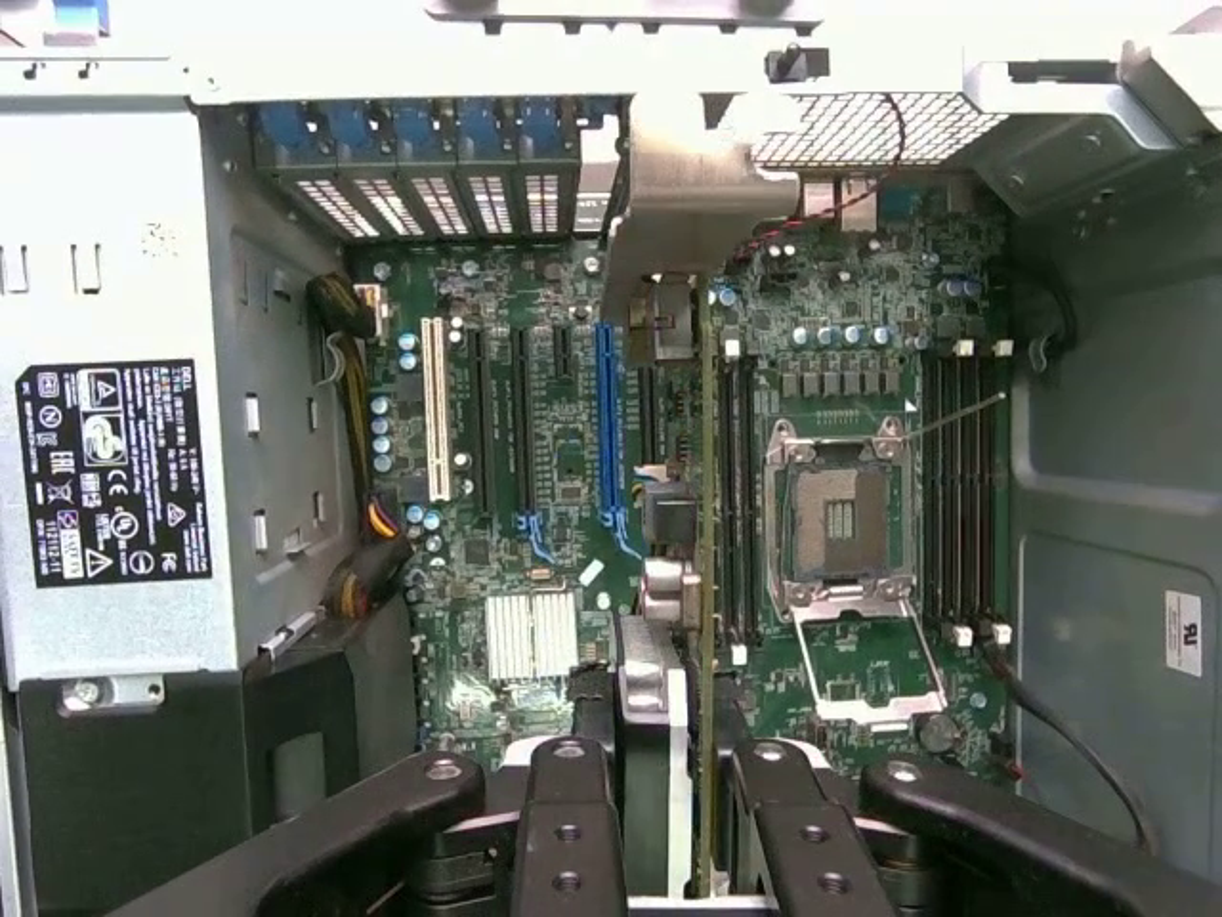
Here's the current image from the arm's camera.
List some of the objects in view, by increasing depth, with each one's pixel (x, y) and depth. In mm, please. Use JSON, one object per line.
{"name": "green motherboard", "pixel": [512, 425], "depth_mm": 366}
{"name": "silver heatsink", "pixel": [529, 637], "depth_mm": 370}
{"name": "metal CPU socket", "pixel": [837, 522], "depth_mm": 379}

